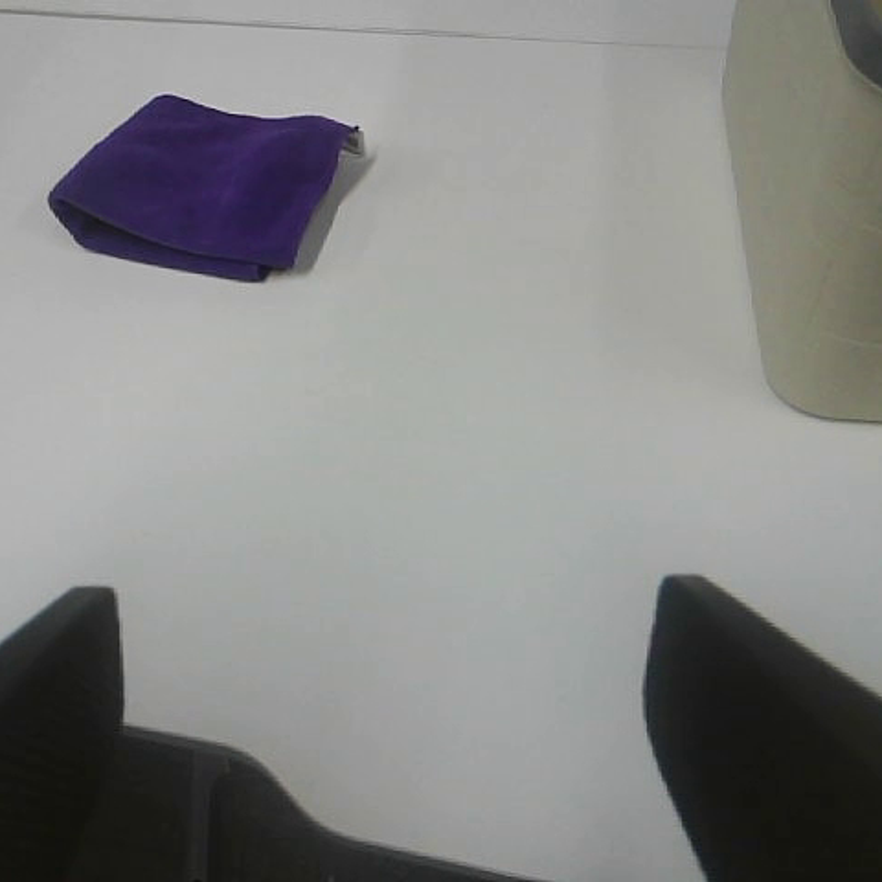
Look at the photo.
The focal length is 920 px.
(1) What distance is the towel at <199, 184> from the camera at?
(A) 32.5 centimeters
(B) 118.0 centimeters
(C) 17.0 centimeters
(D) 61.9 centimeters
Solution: D
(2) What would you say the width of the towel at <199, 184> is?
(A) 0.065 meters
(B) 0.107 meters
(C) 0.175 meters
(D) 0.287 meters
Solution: C
